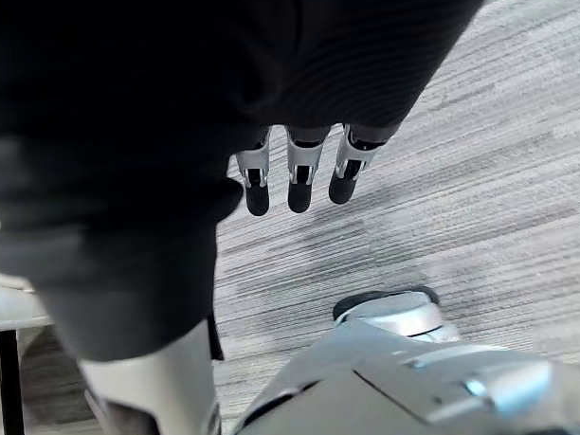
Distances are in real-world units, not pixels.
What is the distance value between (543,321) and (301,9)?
1.916 ft

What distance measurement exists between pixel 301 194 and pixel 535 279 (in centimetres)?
47.5

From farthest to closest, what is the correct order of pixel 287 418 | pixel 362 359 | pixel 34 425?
pixel 34 425 → pixel 362 359 → pixel 287 418

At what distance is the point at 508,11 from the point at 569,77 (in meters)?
0.15

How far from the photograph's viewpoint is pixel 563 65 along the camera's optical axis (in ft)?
1.54

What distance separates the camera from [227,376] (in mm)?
603

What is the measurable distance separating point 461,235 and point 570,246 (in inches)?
5.83

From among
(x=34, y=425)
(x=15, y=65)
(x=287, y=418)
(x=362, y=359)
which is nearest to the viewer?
(x=15, y=65)

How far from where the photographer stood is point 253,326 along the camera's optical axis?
0.60m

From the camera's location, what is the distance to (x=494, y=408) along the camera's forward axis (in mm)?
99

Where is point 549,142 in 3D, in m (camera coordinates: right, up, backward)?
(0.410, 0.118, -0.463)

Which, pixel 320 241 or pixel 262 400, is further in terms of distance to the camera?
pixel 320 241

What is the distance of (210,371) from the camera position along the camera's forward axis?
0.231ft

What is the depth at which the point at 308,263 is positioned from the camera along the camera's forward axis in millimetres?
571

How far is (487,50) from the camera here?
509mm

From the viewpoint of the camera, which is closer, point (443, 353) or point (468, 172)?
point (443, 353)

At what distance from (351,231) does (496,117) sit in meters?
0.30

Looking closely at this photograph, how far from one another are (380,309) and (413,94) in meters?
0.47

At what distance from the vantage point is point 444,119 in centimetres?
51.9

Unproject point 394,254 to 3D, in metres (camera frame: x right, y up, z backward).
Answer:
(0.189, -0.068, -0.520)

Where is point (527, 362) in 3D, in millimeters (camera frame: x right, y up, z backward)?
(111, -68, -133)

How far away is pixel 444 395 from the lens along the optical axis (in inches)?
4.01

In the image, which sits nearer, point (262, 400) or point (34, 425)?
point (262, 400)
